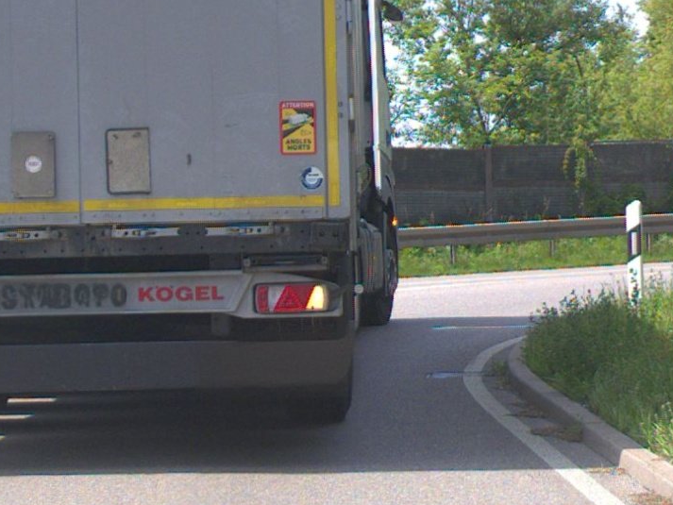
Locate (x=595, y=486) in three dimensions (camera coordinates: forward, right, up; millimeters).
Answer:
(14391, 1149, -1034)

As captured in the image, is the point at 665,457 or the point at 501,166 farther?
the point at 501,166

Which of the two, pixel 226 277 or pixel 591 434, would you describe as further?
pixel 226 277

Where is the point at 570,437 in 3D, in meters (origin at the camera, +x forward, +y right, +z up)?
(16.80, 1.22, -0.95)

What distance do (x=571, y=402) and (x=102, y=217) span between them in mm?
4087

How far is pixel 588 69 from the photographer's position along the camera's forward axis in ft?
190

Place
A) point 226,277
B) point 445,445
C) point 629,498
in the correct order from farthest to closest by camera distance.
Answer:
point 226,277
point 445,445
point 629,498

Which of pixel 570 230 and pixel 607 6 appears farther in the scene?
pixel 607 6

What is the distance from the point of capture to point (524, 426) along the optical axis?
17.6m

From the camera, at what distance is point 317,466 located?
1534cm

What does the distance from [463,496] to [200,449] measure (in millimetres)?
2529

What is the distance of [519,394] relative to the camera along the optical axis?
19.7m

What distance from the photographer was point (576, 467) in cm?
1523

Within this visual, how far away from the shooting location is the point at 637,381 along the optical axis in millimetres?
17598

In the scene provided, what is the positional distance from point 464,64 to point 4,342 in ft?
128

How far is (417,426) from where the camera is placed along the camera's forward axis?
1775 centimetres

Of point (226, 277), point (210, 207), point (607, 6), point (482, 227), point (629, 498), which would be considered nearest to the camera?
point (629, 498)

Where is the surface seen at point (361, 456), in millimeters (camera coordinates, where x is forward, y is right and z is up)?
(15408, 123, -964)

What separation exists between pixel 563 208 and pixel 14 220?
1555 inches

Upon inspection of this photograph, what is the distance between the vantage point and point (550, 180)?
53677 millimetres

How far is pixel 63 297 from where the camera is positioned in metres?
15.1

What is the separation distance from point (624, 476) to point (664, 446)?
0.59 metres

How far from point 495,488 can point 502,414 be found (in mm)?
3916
